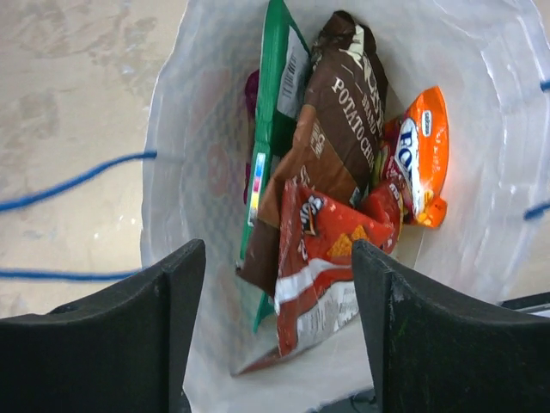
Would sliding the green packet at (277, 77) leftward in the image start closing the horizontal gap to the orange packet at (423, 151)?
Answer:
no
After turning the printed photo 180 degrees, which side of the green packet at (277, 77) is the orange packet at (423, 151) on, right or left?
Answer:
left
